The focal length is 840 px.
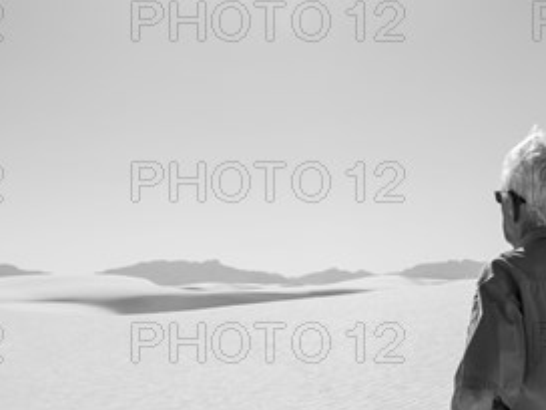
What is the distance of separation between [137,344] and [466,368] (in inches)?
970

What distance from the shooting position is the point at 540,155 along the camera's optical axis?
2.28 m

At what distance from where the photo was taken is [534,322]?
213 centimetres

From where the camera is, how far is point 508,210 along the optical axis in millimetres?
2350

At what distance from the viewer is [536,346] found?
212cm

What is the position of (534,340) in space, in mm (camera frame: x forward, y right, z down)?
(2120, 673, 349)

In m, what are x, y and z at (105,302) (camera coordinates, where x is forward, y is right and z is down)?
(58.11, -11.35, 6.67)

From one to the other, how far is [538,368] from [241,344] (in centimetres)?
2374

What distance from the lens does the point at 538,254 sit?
221cm

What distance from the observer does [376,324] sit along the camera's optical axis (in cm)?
2601

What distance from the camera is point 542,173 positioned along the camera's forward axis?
2284mm

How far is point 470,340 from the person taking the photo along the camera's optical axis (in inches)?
83.6

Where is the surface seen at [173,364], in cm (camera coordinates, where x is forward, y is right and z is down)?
(2206, -256, 416)

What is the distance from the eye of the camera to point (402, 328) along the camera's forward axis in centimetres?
2393

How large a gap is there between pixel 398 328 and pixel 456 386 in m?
22.4

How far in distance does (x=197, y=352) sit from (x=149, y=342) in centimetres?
250
